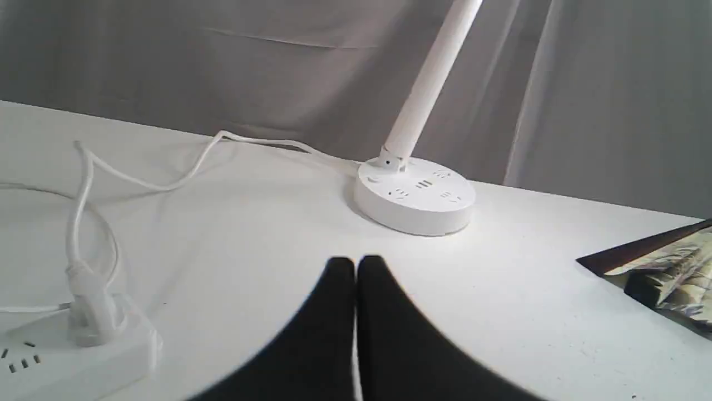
jaw tips to the plug at (x=89, y=317) forward along the approach axis:
161 millimetres
fingertips to the power strip at (x=67, y=362):
262 millimetres
the plug at (x=89, y=317) L-R distance from jaws:
left 162 millimetres
vertical error from the tool axis to the plug at (x=89, y=317), wrist view:
down 123 millimetres
